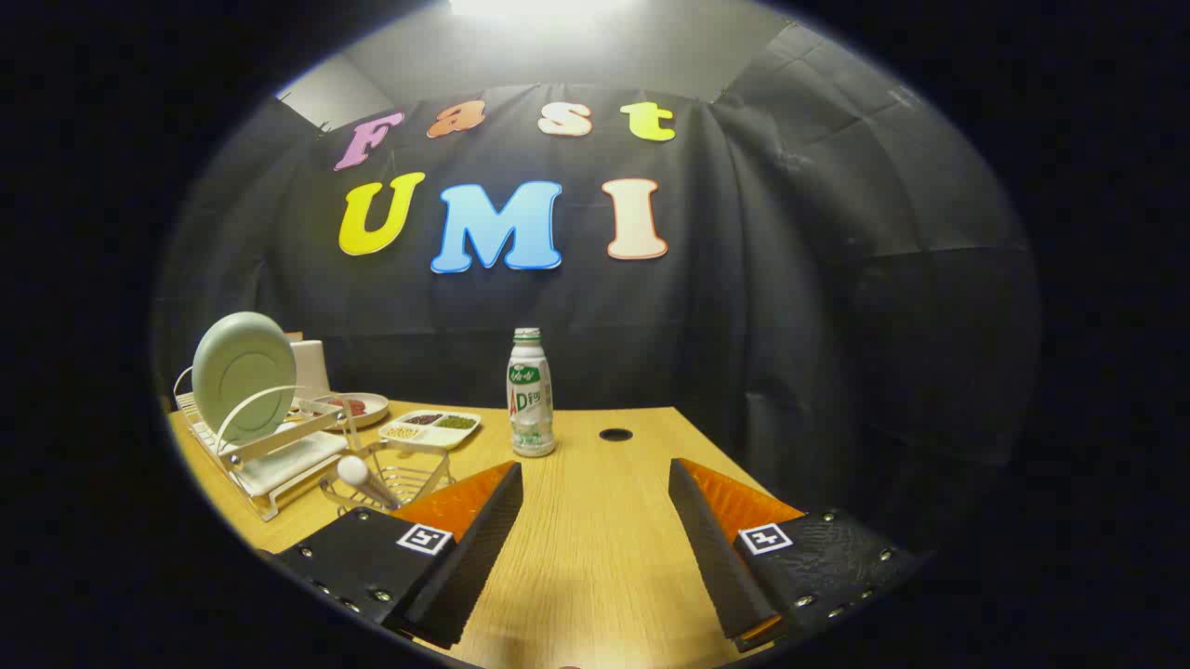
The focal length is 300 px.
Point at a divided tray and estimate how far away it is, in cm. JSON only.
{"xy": [433, 430], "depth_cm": 39.3}
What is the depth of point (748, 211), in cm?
72.5
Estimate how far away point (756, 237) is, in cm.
70.5
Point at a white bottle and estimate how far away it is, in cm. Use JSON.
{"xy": [531, 395], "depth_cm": 38.0}
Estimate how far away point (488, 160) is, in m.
0.72
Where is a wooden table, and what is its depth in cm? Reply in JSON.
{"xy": [596, 557], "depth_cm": 15.6}
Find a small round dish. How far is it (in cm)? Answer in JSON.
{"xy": [358, 407], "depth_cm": 43.8}
